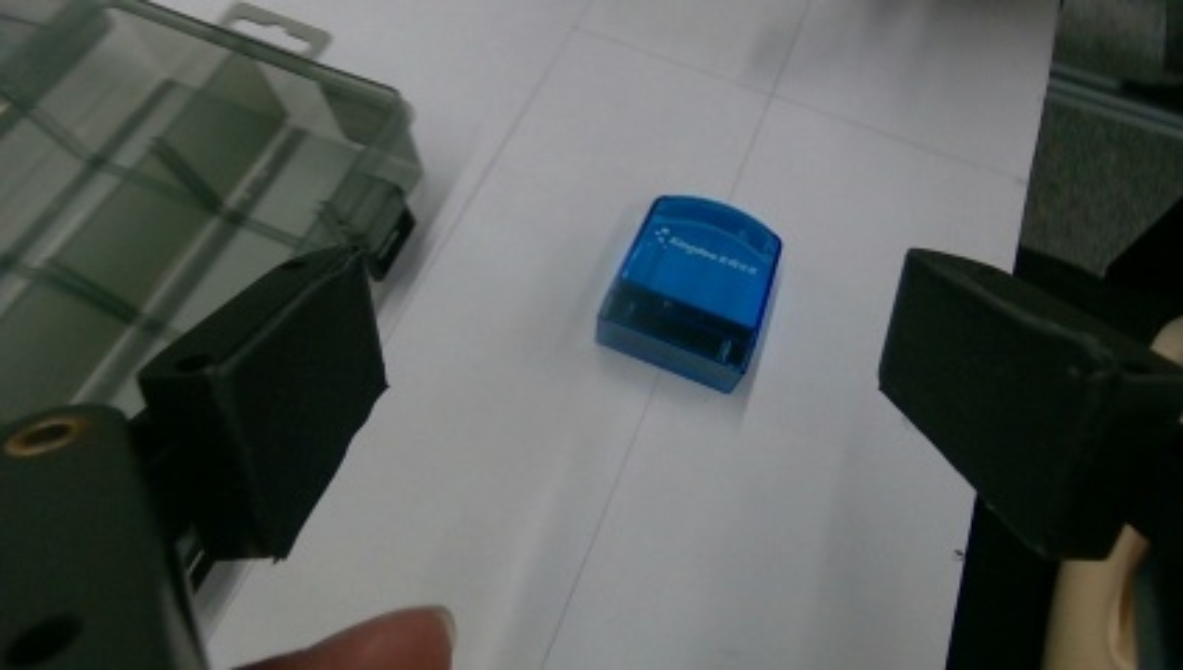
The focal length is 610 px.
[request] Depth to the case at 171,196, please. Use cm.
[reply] Roughly 20.6 cm.
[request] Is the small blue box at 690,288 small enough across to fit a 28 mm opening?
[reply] no
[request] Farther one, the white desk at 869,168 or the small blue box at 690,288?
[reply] The white desk is the more distant one.
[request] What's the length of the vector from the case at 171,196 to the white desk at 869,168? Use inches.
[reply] It's about 10.3 in.
